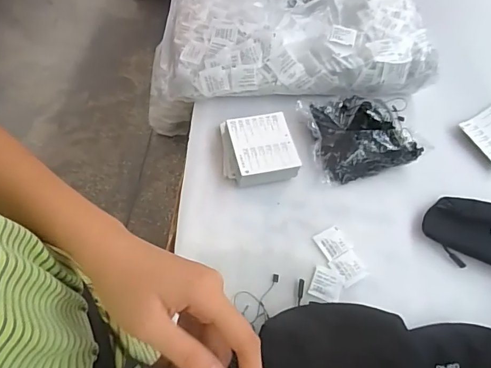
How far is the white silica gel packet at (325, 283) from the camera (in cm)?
55.7
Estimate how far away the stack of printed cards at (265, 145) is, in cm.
64.1
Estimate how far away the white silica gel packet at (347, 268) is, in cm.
57.2
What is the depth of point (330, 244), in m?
0.592
